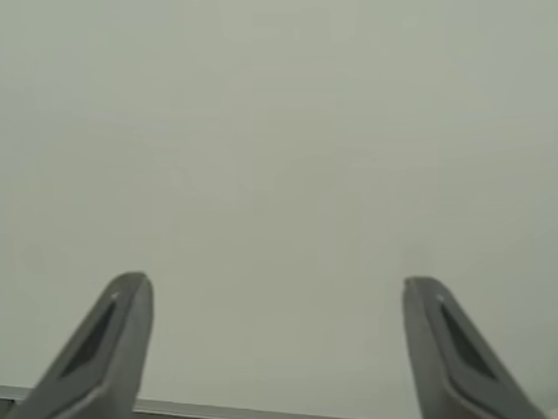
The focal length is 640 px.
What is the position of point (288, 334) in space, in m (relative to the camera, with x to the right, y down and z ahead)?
(0.010, 0.132, 0.660)

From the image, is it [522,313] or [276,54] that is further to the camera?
[522,313]

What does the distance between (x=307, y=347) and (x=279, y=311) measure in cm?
5.3

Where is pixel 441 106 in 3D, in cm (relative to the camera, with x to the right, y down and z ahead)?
(13.9, -8.8, 55.3)

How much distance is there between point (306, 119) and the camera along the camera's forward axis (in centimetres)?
56.6

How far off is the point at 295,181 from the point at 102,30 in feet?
0.71

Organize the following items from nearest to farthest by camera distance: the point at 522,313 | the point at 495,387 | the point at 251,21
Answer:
the point at 495,387 → the point at 251,21 → the point at 522,313

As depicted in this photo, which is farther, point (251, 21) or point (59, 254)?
point (59, 254)

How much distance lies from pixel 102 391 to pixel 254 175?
51.0 centimetres

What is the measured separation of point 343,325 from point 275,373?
9.7cm

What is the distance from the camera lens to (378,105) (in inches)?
21.92

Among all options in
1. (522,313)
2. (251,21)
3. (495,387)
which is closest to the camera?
(495,387)

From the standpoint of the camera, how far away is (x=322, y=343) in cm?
66.1

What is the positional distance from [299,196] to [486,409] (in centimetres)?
51.8

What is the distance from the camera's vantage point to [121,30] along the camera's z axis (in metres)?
0.54

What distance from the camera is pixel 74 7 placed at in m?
0.54

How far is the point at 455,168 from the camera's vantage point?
22.61 inches

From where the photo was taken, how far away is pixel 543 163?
56.7 centimetres

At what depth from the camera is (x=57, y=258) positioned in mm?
645

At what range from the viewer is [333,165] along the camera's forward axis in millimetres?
581

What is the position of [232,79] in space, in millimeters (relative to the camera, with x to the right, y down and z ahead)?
(-40, -113, 555)

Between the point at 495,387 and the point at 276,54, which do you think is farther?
the point at 276,54

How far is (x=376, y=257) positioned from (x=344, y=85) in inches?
6.68
